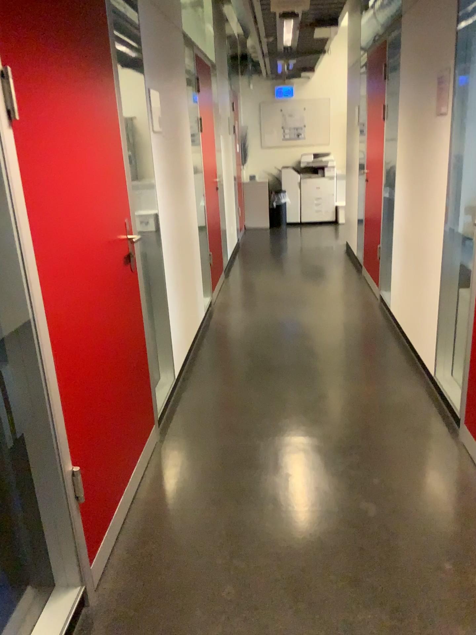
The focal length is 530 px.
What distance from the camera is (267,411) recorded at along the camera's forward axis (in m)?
2.90

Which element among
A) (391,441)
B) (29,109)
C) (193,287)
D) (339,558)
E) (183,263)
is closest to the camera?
(29,109)

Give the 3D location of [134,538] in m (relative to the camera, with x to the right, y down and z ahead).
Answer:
(-0.39, 0.87, 2.01)

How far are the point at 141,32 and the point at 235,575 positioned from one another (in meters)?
2.50

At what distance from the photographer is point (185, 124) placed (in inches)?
150

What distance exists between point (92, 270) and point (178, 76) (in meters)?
2.20

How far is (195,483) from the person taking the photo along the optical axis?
91.3 inches

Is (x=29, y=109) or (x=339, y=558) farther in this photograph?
(x=339, y=558)

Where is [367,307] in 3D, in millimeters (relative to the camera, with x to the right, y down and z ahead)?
(1084, -25, 4402)

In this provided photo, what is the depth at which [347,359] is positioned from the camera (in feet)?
11.4

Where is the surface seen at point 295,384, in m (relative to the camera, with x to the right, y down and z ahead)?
(0.35, 0.45, 3.19)

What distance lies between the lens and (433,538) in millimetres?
1928

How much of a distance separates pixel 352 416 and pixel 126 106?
76.1 inches

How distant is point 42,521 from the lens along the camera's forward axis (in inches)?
63.5

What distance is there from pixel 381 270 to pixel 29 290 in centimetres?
347

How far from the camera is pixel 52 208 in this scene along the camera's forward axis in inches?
60.7

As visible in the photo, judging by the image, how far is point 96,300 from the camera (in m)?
1.91

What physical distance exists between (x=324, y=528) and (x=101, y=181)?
1563 mm

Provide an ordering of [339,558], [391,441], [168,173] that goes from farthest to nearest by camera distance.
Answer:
[168,173]
[391,441]
[339,558]

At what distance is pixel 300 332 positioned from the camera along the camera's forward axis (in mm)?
3992

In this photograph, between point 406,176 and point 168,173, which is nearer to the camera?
point 168,173

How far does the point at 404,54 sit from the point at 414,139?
0.64 m

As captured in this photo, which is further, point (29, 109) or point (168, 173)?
point (168, 173)
